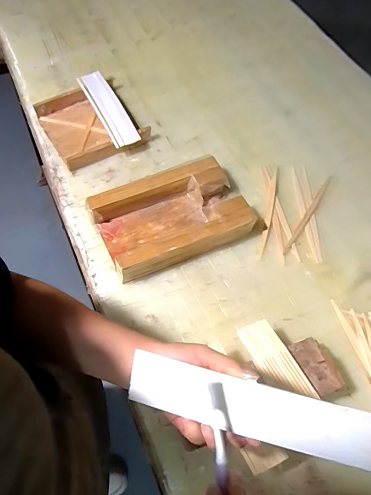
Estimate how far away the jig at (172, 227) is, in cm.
65.0
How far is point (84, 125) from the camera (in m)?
0.76
